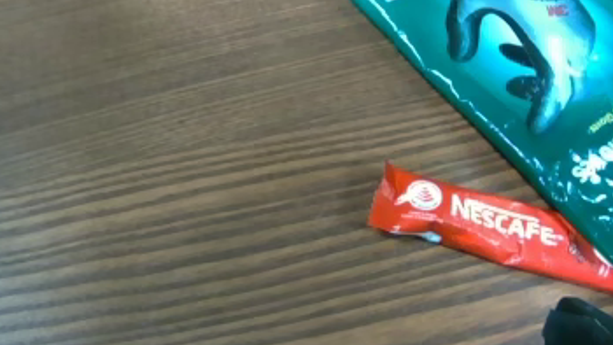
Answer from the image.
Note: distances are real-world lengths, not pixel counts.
Based on this photo, what's the distance between point <48, 28> and point <63, 172>? Roughly is fine.

0.09 m

Is the camera closer to point <48, 28> than to point <531, 333>? True or false?

false

Give the 3D distance separating point <27, 289> and point <312, 70>. Roughly is fine.

0.17 m

From where this photo was taken, how far away is point <312, 70>? Roughly is fine.

0.29 m

Quick one: depth of point <379, 316>? Roughly is fine.

0.24 m

Which of point <27, 289> and point <366, 76> is at the front, depth-wise?

point <27, 289>

